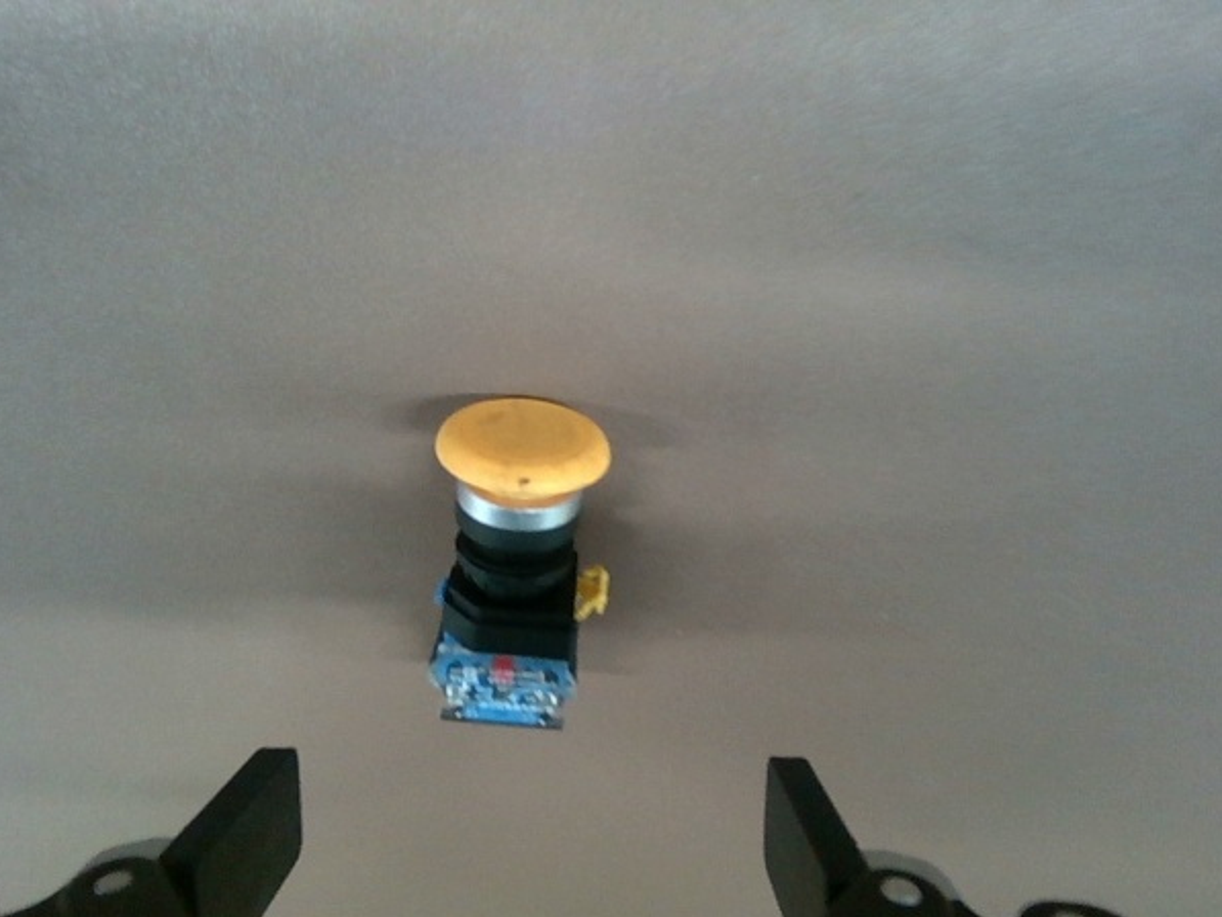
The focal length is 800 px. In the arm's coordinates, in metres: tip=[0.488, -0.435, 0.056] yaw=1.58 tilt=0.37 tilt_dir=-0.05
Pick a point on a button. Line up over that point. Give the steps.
Button: at (516, 582)
Going straight down, the gripper lands at: (544, 684)
Offset right in the image ≈ -0.006 m
Offset up in the image ≈ 0.030 m
Image right, in the arm's axes = (cos(yaw), sin(yaw)) = (cos(1.58), sin(1.58)) = (-0.009, 1.000)
Image up, in the arm's axes = (-sin(yaw), cos(yaw)) = (-1.000, -0.009)
Move = offset right · image right + offset up · image up = -0.006 · (-0.009, 1.000) + 0.030 · (-1.000, -0.009) = (-0.030, -0.006) m
Goal = tip + move = (0.488, -0.435) + (-0.030, -0.006) = (0.458, -0.441) m
Distance to move = √((-0.030)² + (-0.006)²) = 0.031 m
Lined up before the move (within 0.02 m)? 0.031 ≥ 0.02, so no
